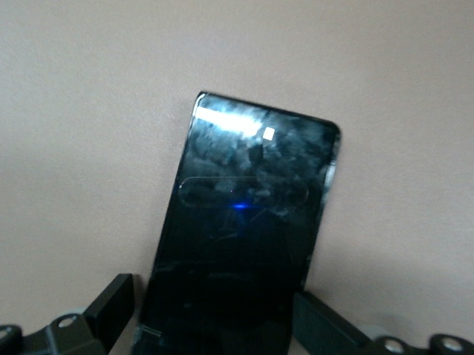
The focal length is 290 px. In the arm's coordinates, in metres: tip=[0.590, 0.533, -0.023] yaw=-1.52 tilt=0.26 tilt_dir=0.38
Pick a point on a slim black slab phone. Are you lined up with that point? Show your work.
Slim black slab phone: at (244, 221)
Spot straight below the gripper: (219, 282)
Gap right in the image ≈ 0.017 m
Gap up in the image ≈ 0.035 m
Image right, in the arm's axes = (cos(yaw), sin(yaw)) = (cos(-1.52), sin(-1.52)) = (0.051, -0.999)
Image up, in the arm's axes = (-sin(yaw), cos(yaw)) = (0.999, 0.051)
Move = gap right · image right + gap up · image up = 0.017 · (0.051, -0.999) + 0.035 · (0.999, 0.051) = (0.036, -0.015) m
Goal = tip + move = (0.590, 0.533) + (0.036, -0.015) = (0.626, 0.518) m
Length of the move = √(0.036² + (-0.015)²) = 0.039 m
Lined up (within 0.02 m)? 0.039 ≥ 0.02, so no
